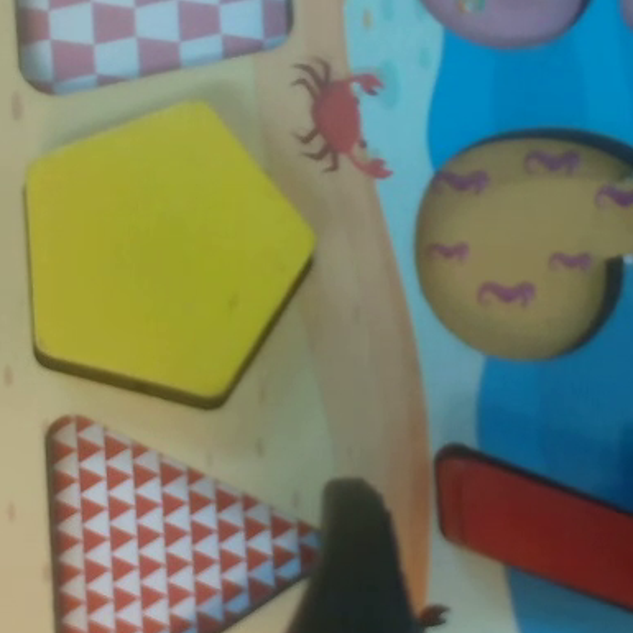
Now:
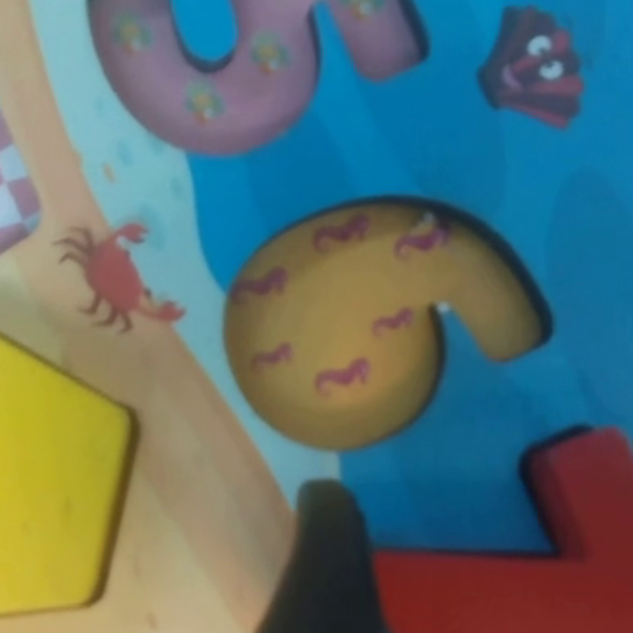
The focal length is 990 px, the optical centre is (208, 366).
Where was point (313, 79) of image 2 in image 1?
[575, 13]
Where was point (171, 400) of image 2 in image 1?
[350, 249]
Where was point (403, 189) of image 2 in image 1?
[628, 139]
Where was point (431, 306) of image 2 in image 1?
[612, 259]
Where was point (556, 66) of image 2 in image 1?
out of view
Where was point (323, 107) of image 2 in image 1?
[581, 38]
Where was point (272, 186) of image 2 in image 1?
[511, 90]
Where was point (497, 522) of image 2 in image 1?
[608, 472]
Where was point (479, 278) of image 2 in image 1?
out of view
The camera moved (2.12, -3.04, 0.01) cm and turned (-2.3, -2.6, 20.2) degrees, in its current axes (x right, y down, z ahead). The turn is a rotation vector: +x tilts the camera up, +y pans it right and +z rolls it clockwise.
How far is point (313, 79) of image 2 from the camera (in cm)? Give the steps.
In image 1: (575, 13)
Lens distortion: small
With the camera's turn undone = (575, 13) rotated by (2.3, 2.6, -20.2) degrees = (476, -155)
Disparity in y = -155 - 79 = -234 px
Pixels from centre = -155 - 366 = -521 px
Depth = (focal length * move down - pixels from centre * move ahead) / disparity = (990 * (-3.04) - (-521) * 0.01) / (-234) = (-3009.6 - (-5.21)) / (-234) = -3004.39 / (-234) = 12.8 cm
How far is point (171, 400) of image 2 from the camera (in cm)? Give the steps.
In image 1: (350, 249)
Lens distortion: small
With the camera's turn undone = (350, 249) rotated by (2.3, 2.6, -20.2) degrees = (339, 158)
Disparity in y = 158 - 400 = -242 px
Pixels from centre = 158 - 366 = -208 px
Depth = (focal length * move down - pixels from centre * move ahead) / disparity = (990 * (-3.04) - (-208) * 0.01) / (-242) = (-3009.6 - (-2.08)) / (-242) = -3007.52 / (-242) = 12.4 cm
